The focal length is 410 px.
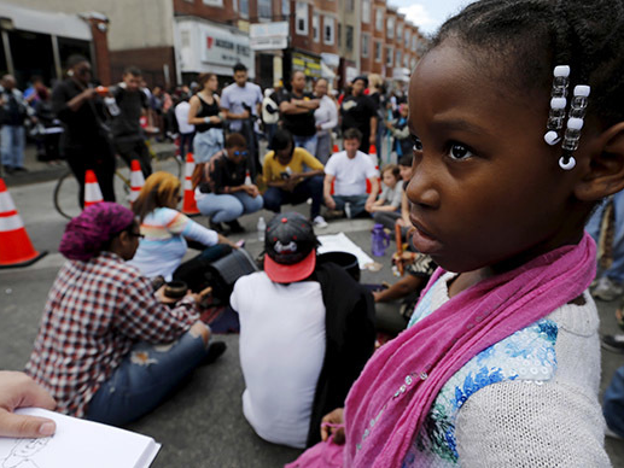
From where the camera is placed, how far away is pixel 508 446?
23.0 inches

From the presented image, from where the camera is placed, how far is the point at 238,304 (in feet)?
7.08

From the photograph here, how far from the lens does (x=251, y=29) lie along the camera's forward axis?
65.4 ft

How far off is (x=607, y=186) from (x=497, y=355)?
312 mm

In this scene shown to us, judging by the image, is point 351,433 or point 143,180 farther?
point 143,180

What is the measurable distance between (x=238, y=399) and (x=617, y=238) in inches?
132

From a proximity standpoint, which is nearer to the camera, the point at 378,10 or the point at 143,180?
the point at 143,180

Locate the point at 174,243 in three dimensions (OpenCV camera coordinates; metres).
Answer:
(-1.26, 0.08, 3.70)

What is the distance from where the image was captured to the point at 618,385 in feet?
6.97

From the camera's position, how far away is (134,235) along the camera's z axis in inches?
95.7

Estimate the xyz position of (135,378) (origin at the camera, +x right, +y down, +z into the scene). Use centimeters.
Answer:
(-98, 80, 223)

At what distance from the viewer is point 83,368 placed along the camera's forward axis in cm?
208

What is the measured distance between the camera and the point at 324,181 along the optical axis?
233 inches

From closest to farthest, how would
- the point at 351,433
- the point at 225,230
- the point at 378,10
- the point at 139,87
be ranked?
the point at 351,433 < the point at 225,230 < the point at 139,87 < the point at 378,10

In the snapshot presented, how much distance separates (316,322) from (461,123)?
5.16 ft

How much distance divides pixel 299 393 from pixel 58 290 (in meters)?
1.35

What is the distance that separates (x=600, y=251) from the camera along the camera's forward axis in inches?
149

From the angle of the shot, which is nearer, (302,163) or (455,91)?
(455,91)

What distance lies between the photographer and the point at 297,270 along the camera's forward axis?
2075mm

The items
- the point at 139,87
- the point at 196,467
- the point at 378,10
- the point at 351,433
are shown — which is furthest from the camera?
the point at 378,10

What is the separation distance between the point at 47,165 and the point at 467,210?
38.1 ft

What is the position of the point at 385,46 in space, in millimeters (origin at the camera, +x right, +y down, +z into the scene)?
(7482, -19241, 42260)

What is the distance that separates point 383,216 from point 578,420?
4.43 metres
